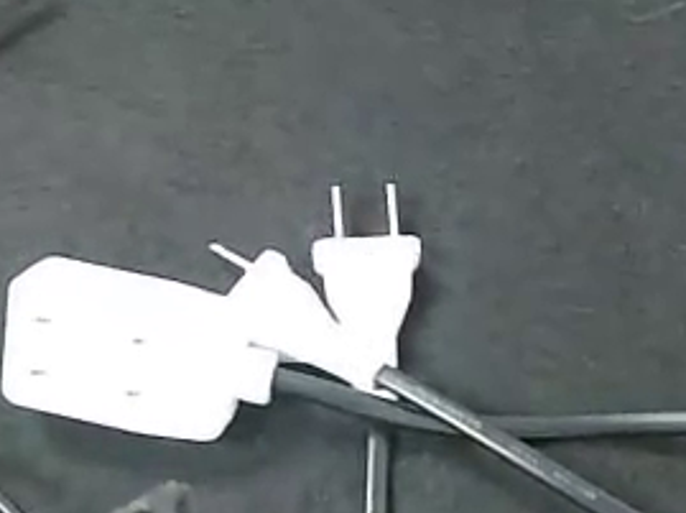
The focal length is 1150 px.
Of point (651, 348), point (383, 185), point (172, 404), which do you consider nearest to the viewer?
point (172, 404)

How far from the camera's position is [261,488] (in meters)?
0.242

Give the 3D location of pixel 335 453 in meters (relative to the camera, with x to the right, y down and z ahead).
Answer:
(-0.002, 0.042, 0.246)

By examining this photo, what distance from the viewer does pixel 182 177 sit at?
0.281m

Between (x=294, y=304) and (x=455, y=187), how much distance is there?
53mm

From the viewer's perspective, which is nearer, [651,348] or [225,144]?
[651,348]

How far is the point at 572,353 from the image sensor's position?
254 mm

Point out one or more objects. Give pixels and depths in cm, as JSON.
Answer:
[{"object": "upturned plug", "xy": [363, 276], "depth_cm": 25.8}]

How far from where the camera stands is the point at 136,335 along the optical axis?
0.234 meters

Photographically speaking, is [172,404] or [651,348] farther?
[651,348]

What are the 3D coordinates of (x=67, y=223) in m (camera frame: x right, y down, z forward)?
(-0.066, -0.008, 0.276)

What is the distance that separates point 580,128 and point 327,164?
0.060 meters

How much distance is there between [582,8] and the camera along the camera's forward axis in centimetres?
29.8

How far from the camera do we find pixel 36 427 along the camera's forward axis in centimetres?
25.2

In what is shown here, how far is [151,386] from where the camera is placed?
234 millimetres

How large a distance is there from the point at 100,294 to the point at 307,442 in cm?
5.4

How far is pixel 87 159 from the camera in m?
0.285

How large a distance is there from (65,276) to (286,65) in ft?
0.285
